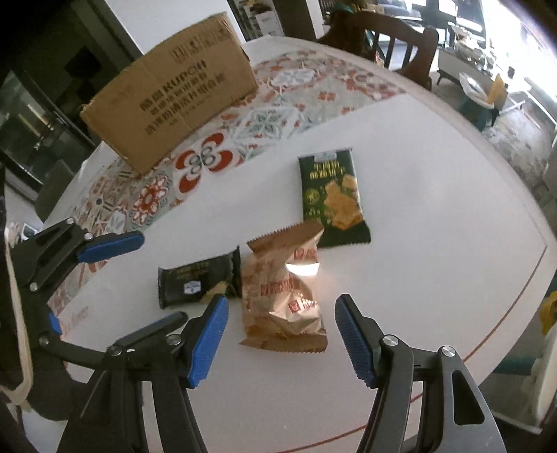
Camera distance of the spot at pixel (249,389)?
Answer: 5.1 in
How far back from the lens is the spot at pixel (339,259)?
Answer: 6.0 in
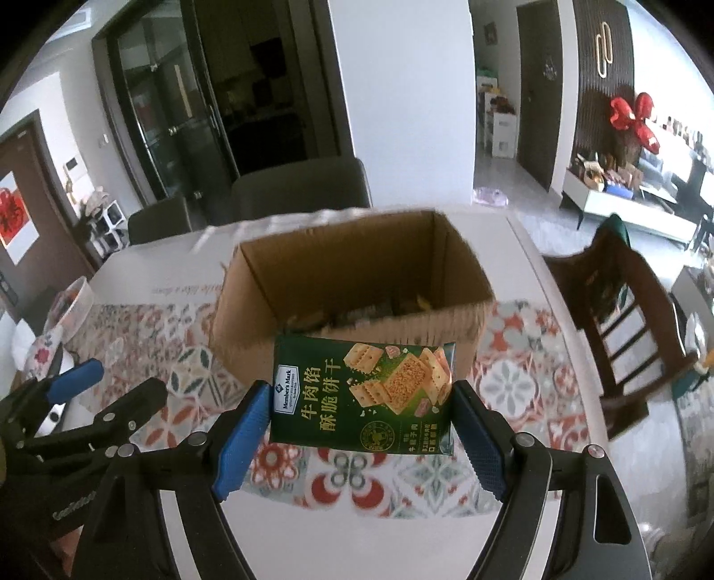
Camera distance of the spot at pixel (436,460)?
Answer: 9.7 in
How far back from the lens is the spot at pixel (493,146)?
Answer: 104.0 in
